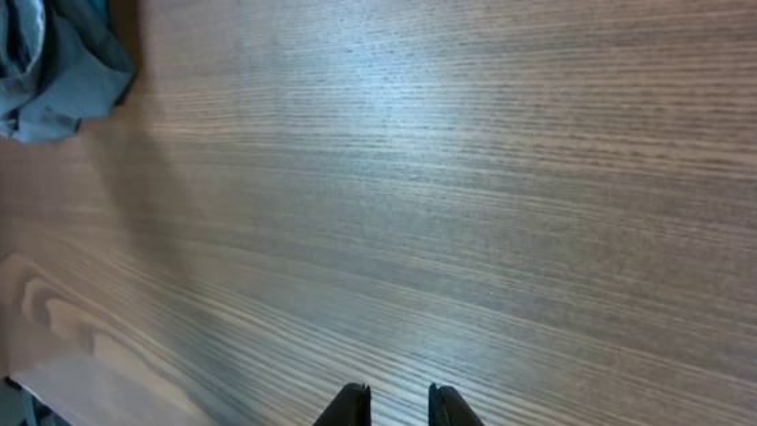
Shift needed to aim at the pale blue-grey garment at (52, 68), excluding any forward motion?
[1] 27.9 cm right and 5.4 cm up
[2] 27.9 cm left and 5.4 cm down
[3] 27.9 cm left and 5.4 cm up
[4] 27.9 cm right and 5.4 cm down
3
